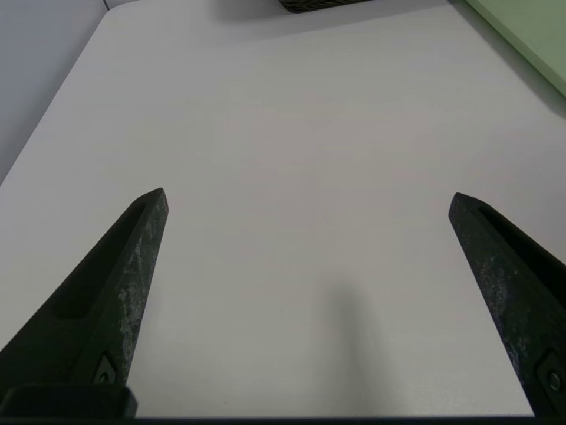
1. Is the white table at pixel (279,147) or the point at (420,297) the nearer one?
The closer one is the point at (420,297).
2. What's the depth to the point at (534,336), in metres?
Estimated at 0.083 metres.
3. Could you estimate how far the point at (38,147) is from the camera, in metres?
I'd estimate 0.326 metres.
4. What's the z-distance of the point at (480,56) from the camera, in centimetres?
Approximately 30.9 centimetres.
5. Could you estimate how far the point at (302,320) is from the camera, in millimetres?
Looks like 183 millimetres.
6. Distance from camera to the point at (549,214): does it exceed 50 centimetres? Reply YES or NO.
NO.
